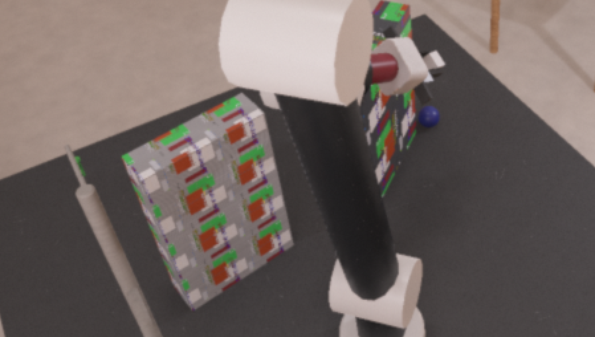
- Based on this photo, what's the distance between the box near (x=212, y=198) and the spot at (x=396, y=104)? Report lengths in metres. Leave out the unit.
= 0.36
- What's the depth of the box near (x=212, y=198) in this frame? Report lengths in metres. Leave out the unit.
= 1.14
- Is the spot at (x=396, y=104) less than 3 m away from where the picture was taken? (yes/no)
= yes
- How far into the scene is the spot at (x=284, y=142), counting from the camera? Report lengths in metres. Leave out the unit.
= 1.48
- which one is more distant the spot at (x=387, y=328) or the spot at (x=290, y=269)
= spot at (x=290, y=269)
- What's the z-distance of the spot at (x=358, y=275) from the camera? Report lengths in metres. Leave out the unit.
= 0.97
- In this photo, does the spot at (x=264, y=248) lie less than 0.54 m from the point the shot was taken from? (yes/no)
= no
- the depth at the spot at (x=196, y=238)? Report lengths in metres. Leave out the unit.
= 1.17
